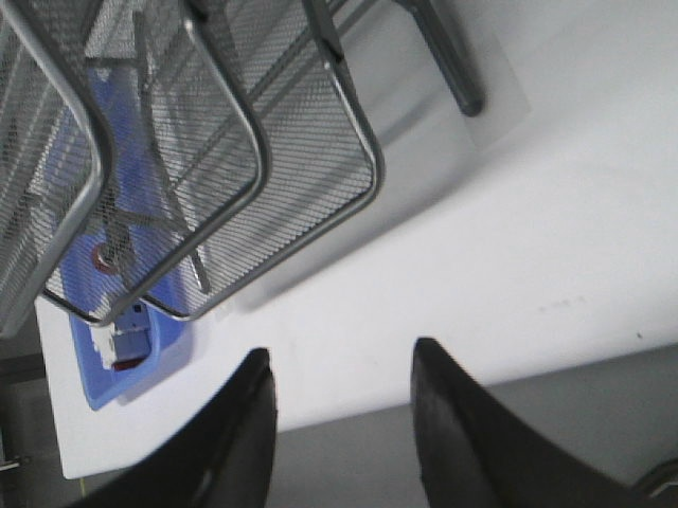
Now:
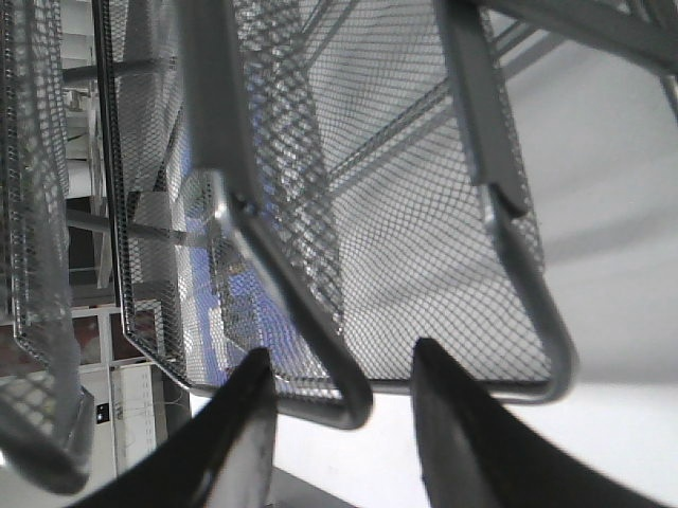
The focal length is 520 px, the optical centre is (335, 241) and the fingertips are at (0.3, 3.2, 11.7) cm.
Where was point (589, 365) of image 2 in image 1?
[400, 211]
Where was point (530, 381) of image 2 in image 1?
[361, 193]
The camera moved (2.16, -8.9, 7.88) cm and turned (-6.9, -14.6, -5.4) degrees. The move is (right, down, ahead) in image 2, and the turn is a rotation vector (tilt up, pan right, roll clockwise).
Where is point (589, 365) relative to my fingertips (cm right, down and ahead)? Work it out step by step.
In image 1: (400, 211)
Lens distortion: small
Without the rotation = (400, 211) rotated by (6.9, 14.6, 5.4) degrees = (550, 156)
Disparity in y = 156 - 365 = -209 px
Pixels from centre = 156 - 241 = -85 px
Depth = (focal length * move down - pixels from centre * move ahead) / disparity = (520 * (-8.9) - (-85) * 7.88) / (-209) = (-4628 - (-669.8)) / (-209) = -3958.2 / (-209) = 18.9 cm
Right of the camera ≈ 9.1 cm
Down from the camera ≈ 4.4 cm
From the fingertips = (right, down, depth) - fingertips = (9.1, 4.4, 18.9) - (0.3, 3.2, 11.7) = (8.8, 1.2, 7.2) cm
Is that point where the fingertips would close? no
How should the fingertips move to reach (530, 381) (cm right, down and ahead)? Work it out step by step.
In image 1: (361, 193)
Lens distortion: small
Without the rotation = (361, 193) rotated by (6.9, 14.6, 5.4) degrees = (508, 134)
Disparity in y = 134 - 381 = -247 px
Pixels from centre = 134 - 241 = -107 px
Depth = (focal length * move down - pixels from centre * move ahead) / disparity = (520 * (-8.9) - (-107) * 7.88) / (-247) = (-4628 - (-843.16)) / (-247) = -3784.84 / (-247) = 15.3 cm
Right of the camera = (x - centre x) * depth / focal length = (530 - 335) * 15.3 / 520 = 5.7 cm
Down from the camera = (y - centre y) * depth / focal length = (381 - 241) * 15.3 / 520 = 4.1 cm
From the fingertips = (right, down, depth) - fingertips = (5.7, 4.1, 15.3) - (0.3, 3.2, 11.7) = (5.4, 0.9, 3.6) cm
Is that point where the fingertips would close? no
